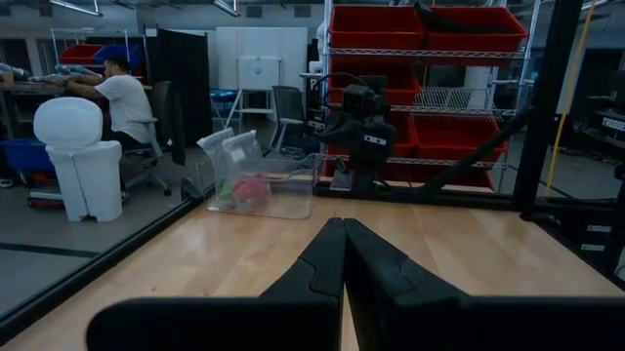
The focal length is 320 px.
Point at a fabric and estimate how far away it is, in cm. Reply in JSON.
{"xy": [120, 88], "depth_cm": 246.6}
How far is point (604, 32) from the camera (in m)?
4.716
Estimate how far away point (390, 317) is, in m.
0.060
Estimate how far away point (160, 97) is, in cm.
296.1
